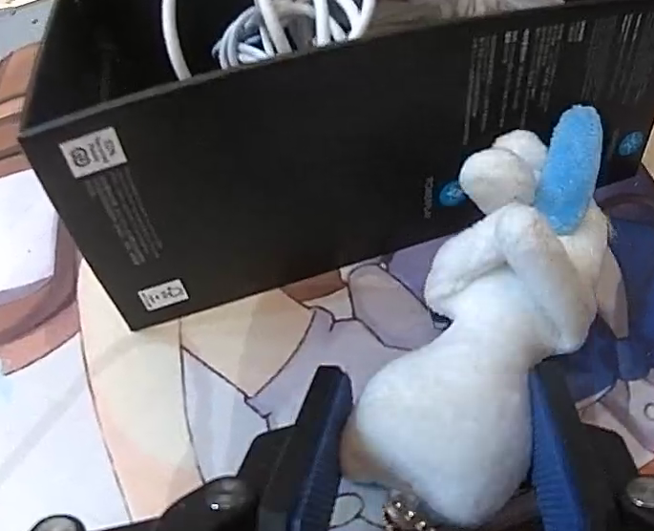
Input: Tell me the distance from the viewpoint to the white plush toy at (492,350).
Output: 11.3 centimetres.
Input: Measured from the camera, is the point at (30,267) farther than the point at (128,153)? Yes or no?
Output: Yes.
Input: What's the spatial distance between the point at (474,413) and the point at (493,345)?
Output: 1.6 centimetres.
Input: checking depth order, the point at (423,163) or the point at (474,413) nearer the camera?
Output: The point at (474,413).
